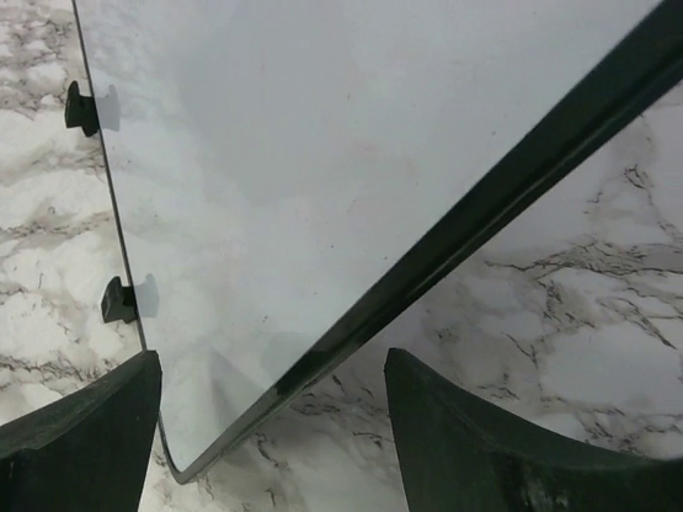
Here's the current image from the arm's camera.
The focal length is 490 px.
Q: how far are the fingertips from the black strip at (638, 73), in cm? -> 11.6 centimetres
